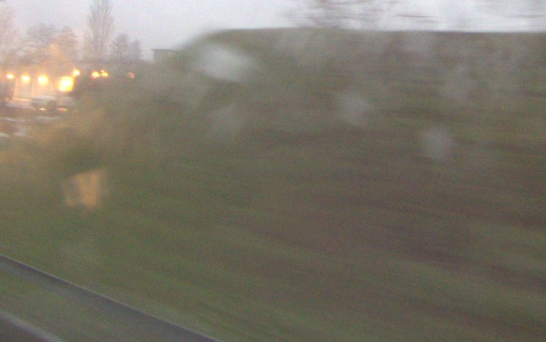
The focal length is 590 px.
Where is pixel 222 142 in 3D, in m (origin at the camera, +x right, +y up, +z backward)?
(-0.68, 0.39, -8.57)

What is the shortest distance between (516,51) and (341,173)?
3183mm

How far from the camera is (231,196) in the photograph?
7.41m

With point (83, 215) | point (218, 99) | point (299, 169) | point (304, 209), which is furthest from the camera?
point (218, 99)

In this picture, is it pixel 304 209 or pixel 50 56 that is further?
pixel 50 56

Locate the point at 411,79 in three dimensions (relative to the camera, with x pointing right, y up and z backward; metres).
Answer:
(1.94, 1.22, -8.03)

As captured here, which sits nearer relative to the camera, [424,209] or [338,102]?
[424,209]

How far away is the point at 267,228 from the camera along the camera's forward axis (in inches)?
261

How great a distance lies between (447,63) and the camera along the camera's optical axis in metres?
8.10

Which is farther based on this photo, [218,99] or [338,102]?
[218,99]

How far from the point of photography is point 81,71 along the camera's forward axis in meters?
39.8

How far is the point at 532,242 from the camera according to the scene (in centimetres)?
510

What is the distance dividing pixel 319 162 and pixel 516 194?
2497 millimetres

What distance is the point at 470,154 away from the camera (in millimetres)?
6299

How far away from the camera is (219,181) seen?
7.71 m

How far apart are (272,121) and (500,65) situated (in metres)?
3.28

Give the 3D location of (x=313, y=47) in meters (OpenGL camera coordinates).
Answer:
(0.70, 2.08, -10.25)

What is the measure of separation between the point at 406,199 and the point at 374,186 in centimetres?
46

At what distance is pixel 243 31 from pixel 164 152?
5087 mm

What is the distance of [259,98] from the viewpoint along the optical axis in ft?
30.4

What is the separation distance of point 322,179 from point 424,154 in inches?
49.0

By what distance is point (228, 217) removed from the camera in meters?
7.10

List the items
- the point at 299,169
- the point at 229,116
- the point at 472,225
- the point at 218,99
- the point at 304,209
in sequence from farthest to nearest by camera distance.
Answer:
the point at 218,99
the point at 229,116
the point at 299,169
the point at 304,209
the point at 472,225
